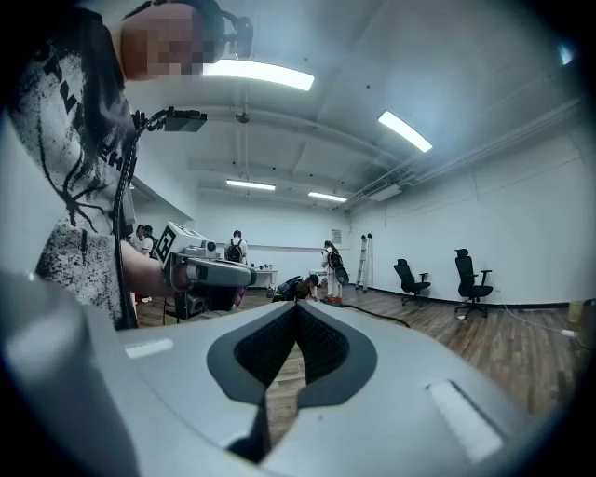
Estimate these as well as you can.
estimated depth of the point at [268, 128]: 213 cm
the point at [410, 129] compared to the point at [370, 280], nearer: the point at [410, 129]
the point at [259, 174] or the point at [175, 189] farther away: the point at [259, 174]
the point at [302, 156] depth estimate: 296 cm
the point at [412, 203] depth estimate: 309 cm
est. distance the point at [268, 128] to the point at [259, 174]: 150 cm
